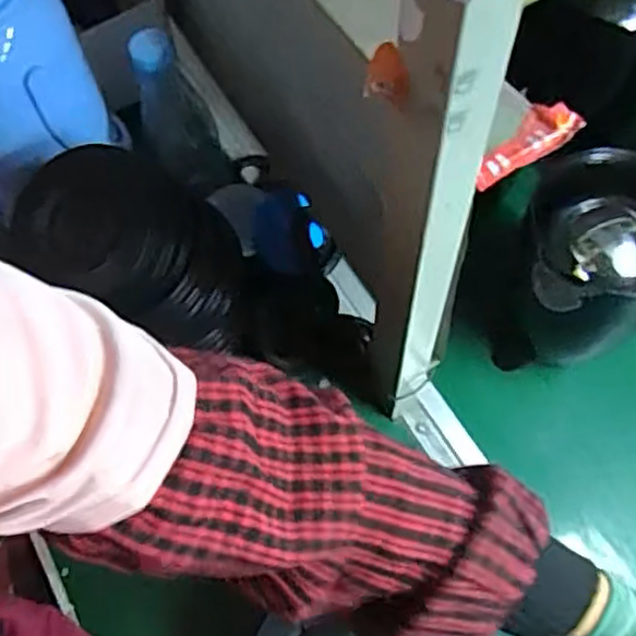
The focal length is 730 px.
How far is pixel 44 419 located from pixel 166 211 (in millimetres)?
319

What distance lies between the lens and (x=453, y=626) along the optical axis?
0.387 metres

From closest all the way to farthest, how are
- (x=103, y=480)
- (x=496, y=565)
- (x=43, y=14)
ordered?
(x=103, y=480)
(x=496, y=565)
(x=43, y=14)

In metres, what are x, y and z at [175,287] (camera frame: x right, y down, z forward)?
(-0.101, -0.022, 0.516)

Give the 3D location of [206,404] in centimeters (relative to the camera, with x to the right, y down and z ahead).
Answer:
(-4.9, 3.8, 32.1)

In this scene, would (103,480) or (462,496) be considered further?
(462,496)

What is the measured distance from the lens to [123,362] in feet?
0.944

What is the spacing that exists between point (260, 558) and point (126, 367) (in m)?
0.110

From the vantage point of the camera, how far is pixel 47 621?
53.1 cm

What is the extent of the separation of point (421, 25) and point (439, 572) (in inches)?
10.51

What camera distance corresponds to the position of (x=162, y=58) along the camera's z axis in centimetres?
56.4

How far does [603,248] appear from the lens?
1.812 feet

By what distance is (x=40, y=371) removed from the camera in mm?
256

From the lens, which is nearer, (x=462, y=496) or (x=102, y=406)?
(x=102, y=406)

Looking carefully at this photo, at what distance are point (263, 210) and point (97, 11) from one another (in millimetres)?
271

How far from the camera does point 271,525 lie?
13.11 inches

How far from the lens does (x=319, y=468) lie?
0.358 metres

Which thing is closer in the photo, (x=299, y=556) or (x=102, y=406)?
(x=102, y=406)

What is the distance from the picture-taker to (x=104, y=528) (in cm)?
29.4

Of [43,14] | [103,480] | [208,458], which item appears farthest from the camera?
[43,14]

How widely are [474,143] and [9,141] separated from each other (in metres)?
0.367

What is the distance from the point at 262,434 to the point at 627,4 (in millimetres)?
534

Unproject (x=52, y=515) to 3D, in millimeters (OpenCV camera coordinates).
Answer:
(-103, 77, 280)
